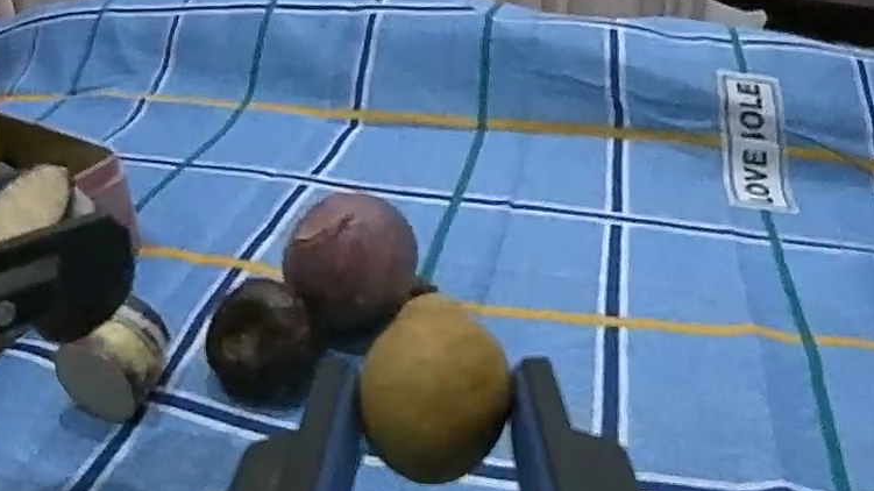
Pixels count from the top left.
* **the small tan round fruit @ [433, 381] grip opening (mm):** 26
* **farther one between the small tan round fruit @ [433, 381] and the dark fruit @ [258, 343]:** dark fruit
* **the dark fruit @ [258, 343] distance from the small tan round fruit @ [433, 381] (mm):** 128
